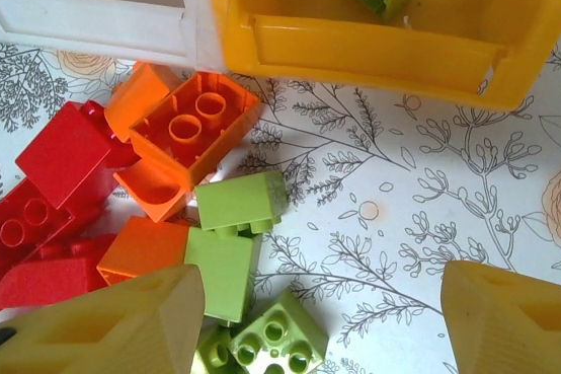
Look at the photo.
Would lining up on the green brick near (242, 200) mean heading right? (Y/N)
N
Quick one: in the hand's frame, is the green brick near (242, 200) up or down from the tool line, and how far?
0.9 inches down
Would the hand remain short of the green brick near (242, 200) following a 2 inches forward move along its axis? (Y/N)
Y
